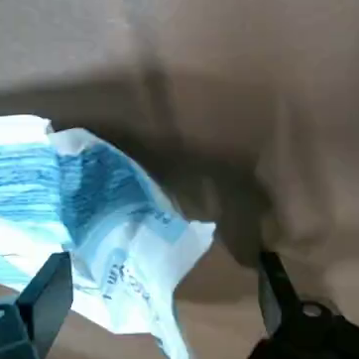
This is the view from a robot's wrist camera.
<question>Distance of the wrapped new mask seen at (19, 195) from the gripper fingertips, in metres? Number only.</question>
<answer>0.064</answer>
